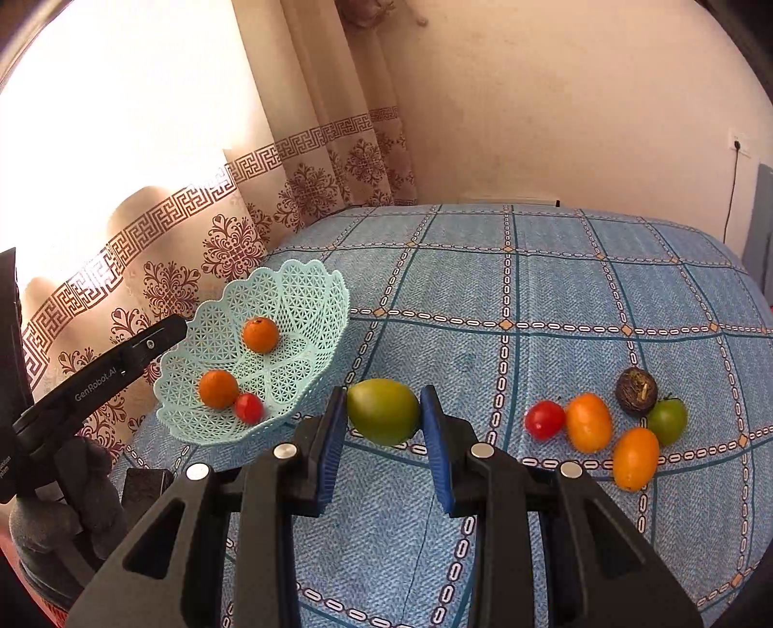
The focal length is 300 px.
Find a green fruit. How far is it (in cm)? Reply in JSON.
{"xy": [382, 406], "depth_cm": 10.5}
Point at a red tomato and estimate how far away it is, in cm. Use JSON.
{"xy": [543, 421], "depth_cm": 16.8}
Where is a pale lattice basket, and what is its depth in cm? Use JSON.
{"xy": [307, 299], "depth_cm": 31.5}
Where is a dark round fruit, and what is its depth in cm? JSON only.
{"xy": [629, 389], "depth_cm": 16.2}
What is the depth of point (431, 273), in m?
0.336
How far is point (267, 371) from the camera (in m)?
0.280
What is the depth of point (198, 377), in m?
0.270
